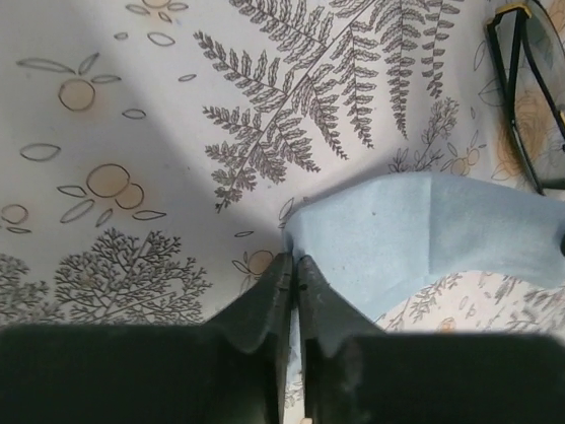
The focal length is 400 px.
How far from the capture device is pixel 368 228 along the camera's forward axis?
165 mm

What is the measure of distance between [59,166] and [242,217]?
57mm

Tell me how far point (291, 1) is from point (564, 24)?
15.3 centimetres

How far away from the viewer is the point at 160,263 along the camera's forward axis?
0.426 feet

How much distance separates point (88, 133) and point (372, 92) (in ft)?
0.320

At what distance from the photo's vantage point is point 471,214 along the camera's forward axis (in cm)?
16.0

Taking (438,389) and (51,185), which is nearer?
(438,389)

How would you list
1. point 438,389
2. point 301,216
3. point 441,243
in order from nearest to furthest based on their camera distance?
point 438,389 < point 301,216 < point 441,243

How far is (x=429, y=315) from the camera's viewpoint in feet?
0.687

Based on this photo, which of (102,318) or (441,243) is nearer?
(102,318)

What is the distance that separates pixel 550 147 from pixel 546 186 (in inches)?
0.88

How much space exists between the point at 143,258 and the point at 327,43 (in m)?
0.093

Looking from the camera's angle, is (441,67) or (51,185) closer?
(51,185)

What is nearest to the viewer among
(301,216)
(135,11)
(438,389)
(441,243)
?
(438,389)

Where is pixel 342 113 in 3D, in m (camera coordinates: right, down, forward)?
(0.022, -0.036, 0.144)

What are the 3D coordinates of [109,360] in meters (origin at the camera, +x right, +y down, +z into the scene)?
(-0.014, 0.012, 0.033)

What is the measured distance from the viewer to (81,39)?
0.332ft

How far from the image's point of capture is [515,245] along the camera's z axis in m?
0.151

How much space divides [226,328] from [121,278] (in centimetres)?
6.0

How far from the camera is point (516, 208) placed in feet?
0.480

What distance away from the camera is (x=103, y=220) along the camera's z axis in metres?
0.117

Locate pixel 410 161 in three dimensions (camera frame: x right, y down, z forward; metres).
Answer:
(0.055, -0.022, 0.167)

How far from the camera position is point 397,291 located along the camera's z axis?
0.184 metres
